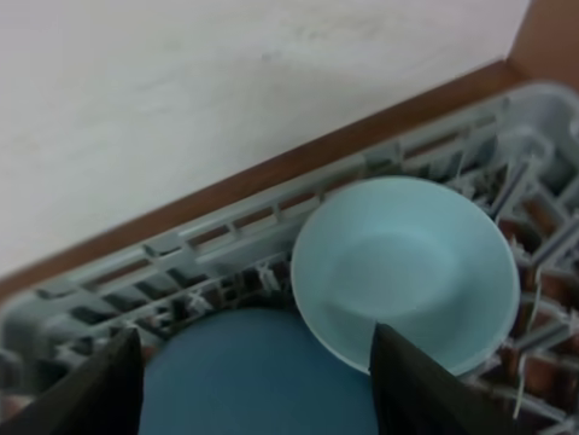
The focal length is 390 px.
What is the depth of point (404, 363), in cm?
7.4
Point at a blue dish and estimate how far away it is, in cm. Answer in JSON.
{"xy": [404, 265], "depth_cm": 25.8}
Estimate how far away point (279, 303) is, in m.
0.34
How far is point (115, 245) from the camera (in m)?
0.44
